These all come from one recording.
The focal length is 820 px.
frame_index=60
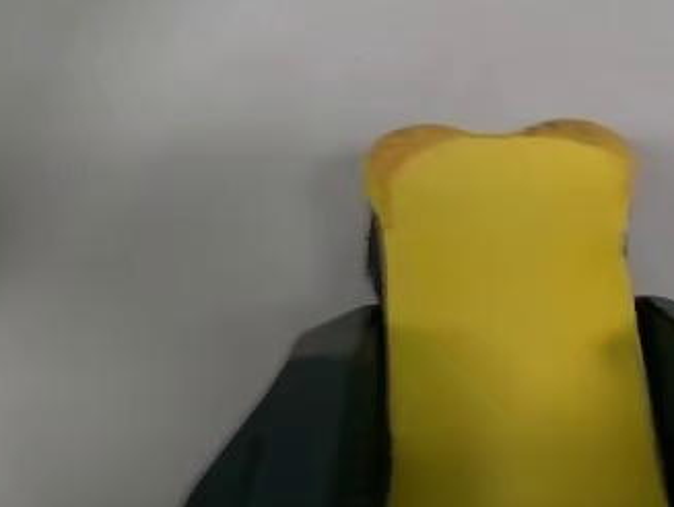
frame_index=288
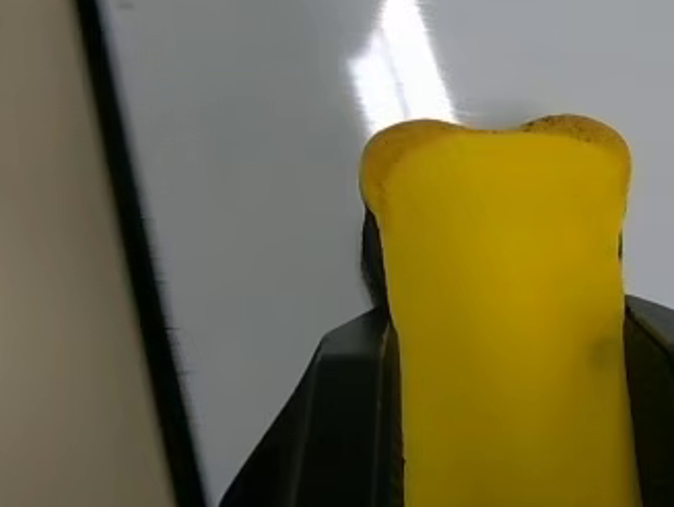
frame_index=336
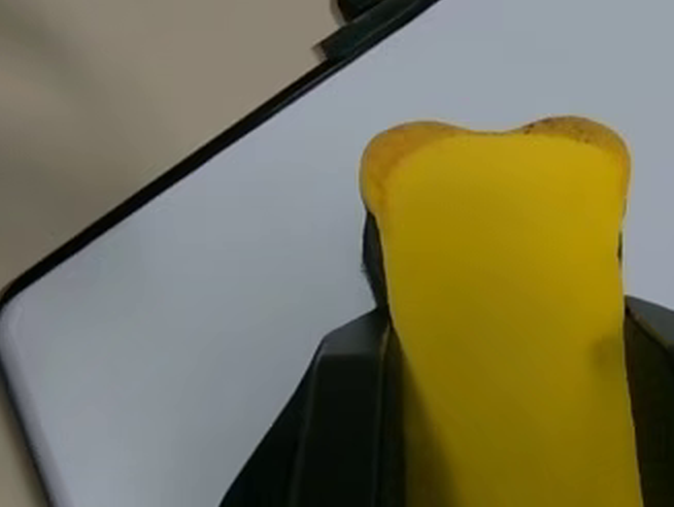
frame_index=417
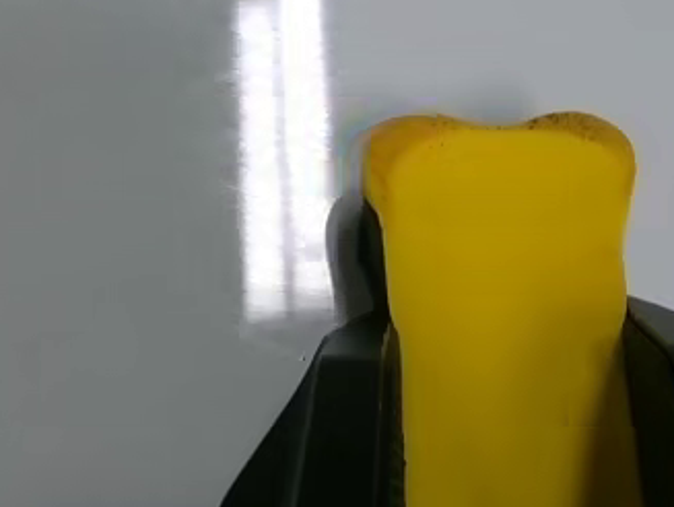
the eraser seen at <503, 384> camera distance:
8.8 cm.
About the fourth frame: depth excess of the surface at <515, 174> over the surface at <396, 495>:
2.3 cm.
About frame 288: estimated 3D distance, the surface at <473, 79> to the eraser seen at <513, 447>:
7.0 cm.
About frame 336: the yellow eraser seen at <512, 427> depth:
9.1 cm.
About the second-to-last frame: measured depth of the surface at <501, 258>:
9.6 cm.
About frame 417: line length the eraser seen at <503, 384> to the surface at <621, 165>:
3.1 cm.
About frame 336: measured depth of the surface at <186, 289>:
19.1 cm.
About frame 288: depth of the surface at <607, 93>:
13.2 cm.
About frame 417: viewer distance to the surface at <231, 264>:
11.6 cm.
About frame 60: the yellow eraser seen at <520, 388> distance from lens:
8.7 cm.
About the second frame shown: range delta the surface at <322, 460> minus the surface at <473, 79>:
-6.4 cm.
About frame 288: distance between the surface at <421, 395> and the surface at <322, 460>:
2.0 cm.
